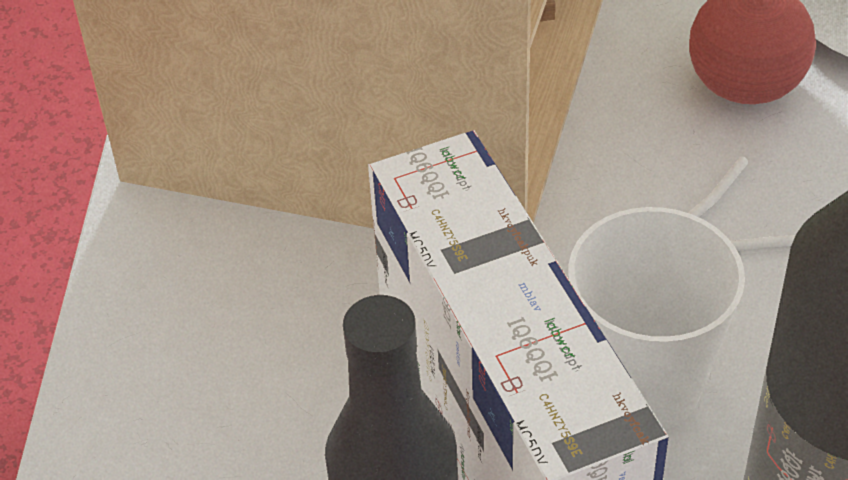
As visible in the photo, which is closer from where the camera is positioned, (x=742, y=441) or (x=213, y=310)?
(x=742, y=441)

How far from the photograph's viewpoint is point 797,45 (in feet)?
3.363

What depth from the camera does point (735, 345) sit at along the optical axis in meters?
0.944

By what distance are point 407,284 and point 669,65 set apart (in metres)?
0.345

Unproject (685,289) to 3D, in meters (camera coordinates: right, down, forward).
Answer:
(0.145, 0.027, 0.907)

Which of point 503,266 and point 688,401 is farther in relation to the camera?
point 688,401

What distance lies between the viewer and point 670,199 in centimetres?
102.1

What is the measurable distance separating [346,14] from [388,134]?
3.52 inches

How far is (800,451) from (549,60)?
0.439m

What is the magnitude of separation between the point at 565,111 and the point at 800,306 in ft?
1.363

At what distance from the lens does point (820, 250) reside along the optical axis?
0.662 m

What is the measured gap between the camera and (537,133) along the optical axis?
105.3cm

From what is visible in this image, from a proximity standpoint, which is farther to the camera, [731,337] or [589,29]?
[589,29]

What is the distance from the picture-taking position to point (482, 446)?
797 mm

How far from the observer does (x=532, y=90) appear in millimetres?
1080

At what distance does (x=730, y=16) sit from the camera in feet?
3.369

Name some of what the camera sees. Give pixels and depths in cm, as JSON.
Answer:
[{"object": "cup", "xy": [660, 297], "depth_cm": 92.0}]

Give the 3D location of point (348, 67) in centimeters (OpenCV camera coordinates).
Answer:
(-4.2, -9.6, 91.4)
